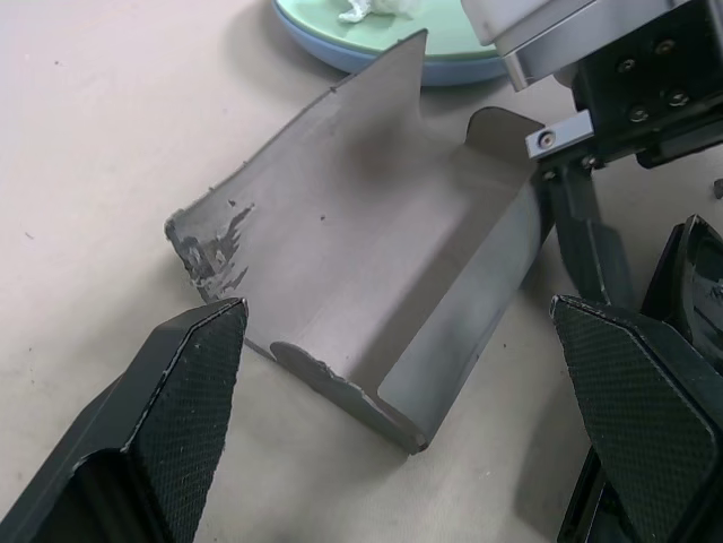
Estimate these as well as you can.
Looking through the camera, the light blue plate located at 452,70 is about 24 centimetres away.
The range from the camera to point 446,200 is 21 centimetres.
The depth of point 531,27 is 12 centimetres.
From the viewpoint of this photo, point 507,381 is 16 centimetres away.
